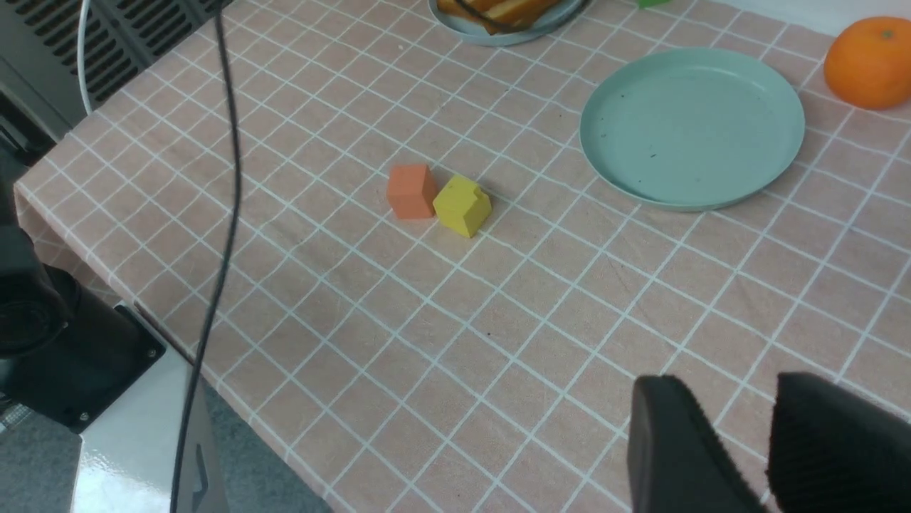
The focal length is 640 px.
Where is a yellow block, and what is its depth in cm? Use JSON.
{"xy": [463, 209], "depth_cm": 55.2}
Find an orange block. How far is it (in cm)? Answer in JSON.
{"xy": [409, 193], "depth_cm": 57.3}
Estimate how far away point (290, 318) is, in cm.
57.3
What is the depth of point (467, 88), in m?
0.68
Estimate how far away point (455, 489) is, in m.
0.46
